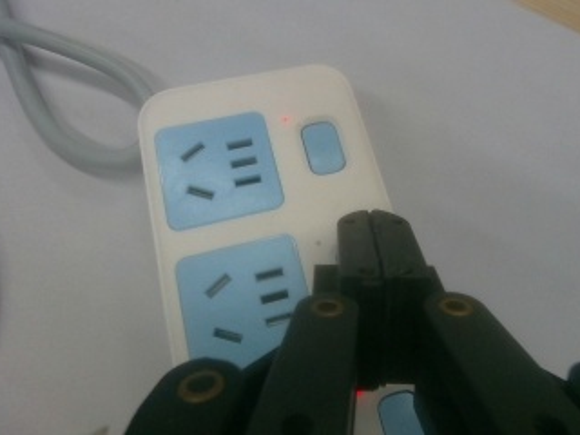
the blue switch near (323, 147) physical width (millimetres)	10
